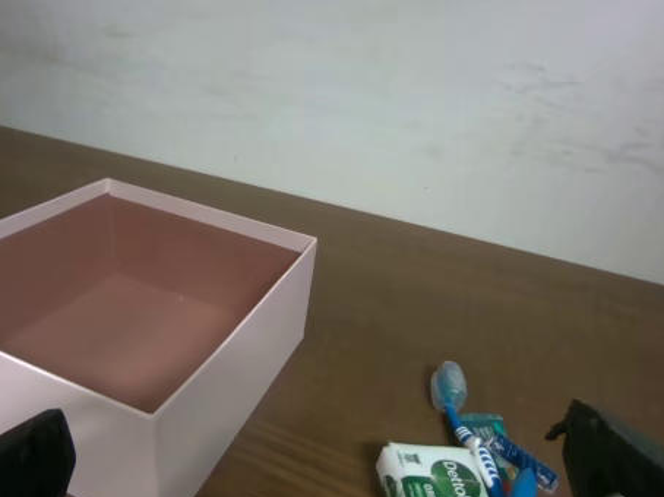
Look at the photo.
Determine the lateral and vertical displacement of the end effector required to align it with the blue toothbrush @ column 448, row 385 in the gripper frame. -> right: 10.2 centimetres, down: 14.4 centimetres
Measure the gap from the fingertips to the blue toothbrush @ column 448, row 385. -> roughly 26.2 centimetres
